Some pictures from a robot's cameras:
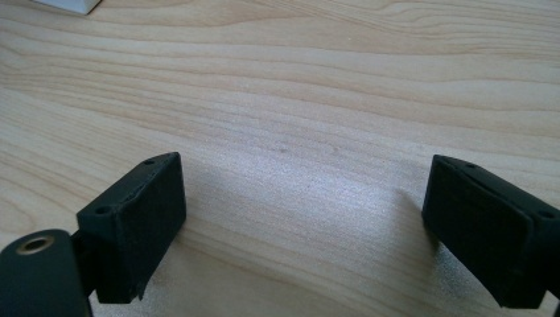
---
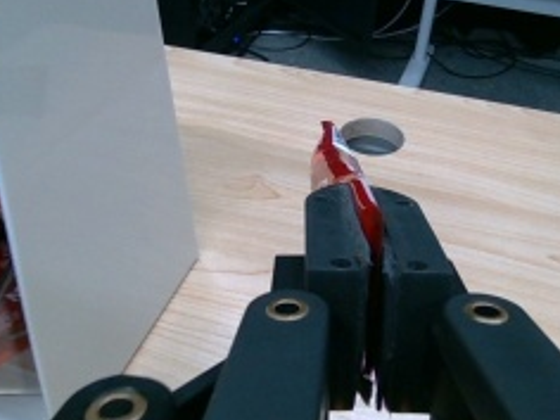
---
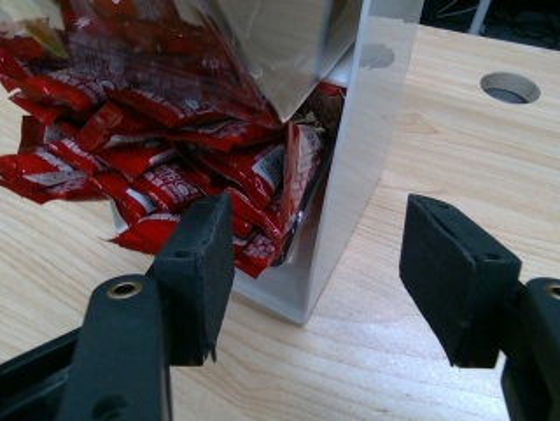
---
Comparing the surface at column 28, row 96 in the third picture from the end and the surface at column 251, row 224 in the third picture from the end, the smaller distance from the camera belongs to the surface at column 251, row 224 in the third picture from the end.
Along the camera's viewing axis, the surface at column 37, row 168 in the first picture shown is 0.11 m out.
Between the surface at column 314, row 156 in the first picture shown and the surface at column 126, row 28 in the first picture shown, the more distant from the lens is the surface at column 126, row 28 in the first picture shown.
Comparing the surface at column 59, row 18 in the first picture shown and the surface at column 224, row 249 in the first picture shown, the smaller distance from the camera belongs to the surface at column 224, row 249 in the first picture shown.
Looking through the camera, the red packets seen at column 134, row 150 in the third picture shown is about 0.14 m away.
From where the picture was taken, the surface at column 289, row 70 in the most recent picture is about 0.10 m away.
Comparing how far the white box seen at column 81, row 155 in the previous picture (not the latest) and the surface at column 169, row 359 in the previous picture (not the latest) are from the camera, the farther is the surface at column 169, row 359 in the previous picture (not the latest).
